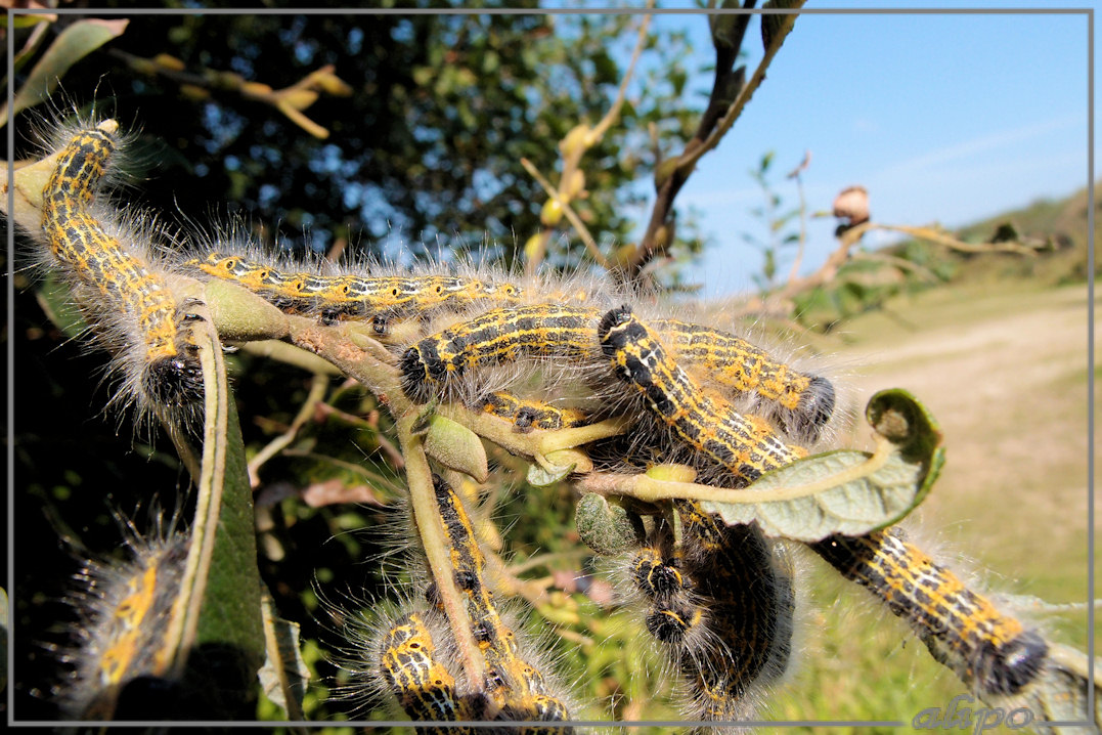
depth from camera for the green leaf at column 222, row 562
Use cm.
7.0
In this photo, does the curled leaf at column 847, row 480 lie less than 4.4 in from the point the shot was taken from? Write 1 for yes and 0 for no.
1
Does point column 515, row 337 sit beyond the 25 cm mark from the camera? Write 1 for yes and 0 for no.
0
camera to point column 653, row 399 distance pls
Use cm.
9.5
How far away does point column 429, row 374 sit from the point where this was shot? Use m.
0.096
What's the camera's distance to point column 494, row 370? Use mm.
105
